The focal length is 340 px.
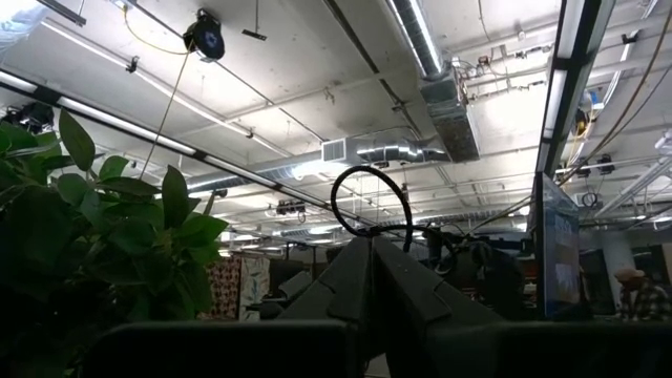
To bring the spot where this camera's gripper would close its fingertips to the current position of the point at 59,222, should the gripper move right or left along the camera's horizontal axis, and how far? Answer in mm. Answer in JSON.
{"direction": "left", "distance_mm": 141}

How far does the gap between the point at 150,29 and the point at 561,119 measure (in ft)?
10.486

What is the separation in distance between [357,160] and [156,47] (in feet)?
6.889

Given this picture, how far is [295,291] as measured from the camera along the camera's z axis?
337mm

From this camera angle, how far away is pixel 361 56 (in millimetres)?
2923

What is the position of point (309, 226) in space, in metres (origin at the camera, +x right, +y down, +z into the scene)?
(-0.518, 0.593, 5.932)

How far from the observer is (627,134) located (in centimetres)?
384.9

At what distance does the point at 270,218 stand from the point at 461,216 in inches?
132.54

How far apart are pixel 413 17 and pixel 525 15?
3.285 feet

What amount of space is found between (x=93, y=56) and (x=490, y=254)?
3415 mm

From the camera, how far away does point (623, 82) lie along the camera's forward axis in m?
3.198

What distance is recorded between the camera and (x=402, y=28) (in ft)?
7.656

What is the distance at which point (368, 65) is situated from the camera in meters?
3.029

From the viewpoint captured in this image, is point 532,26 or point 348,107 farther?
point 348,107

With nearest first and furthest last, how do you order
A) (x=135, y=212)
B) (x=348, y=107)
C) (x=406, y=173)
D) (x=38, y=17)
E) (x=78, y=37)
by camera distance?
(x=135, y=212) → (x=38, y=17) → (x=78, y=37) → (x=348, y=107) → (x=406, y=173)

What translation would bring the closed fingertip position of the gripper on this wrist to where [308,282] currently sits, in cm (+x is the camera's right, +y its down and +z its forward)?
(-4.2, 7.4, 23.9)

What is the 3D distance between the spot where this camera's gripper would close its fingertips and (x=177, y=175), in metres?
0.157

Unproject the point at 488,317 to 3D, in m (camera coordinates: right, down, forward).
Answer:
(0.026, 0.022, 0.059)

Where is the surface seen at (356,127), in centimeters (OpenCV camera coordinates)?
(19.8, -73.1, 385.2)

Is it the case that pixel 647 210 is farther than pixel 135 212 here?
Yes

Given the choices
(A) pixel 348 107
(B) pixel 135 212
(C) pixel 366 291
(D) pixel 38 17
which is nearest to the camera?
(C) pixel 366 291

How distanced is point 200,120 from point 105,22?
1.229 metres

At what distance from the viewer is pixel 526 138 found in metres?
3.930

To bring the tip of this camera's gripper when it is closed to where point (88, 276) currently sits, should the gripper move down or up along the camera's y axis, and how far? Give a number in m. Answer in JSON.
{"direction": "down", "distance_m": 0.028}

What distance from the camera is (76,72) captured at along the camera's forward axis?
2930 mm

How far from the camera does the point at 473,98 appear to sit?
330.1 cm

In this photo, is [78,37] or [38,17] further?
[78,37]
